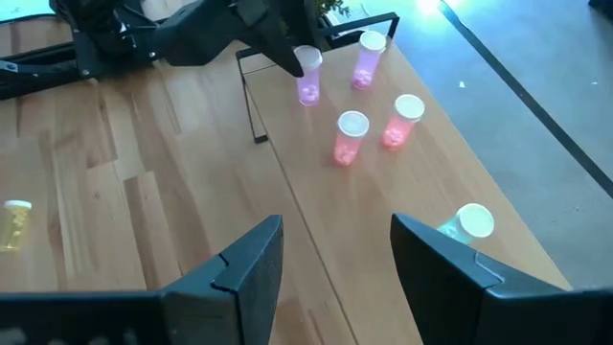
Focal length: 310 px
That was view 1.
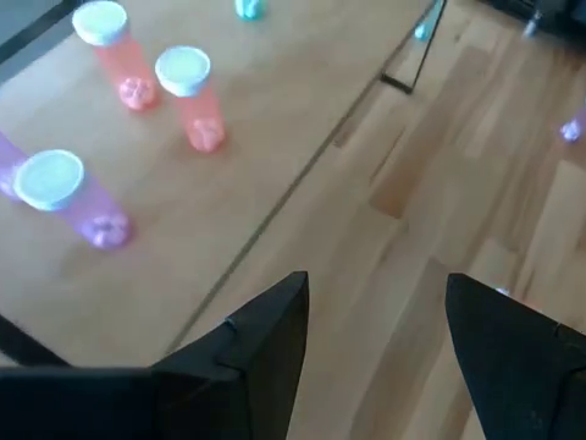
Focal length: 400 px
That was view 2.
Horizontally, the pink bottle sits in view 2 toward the left.
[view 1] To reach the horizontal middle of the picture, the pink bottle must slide left.
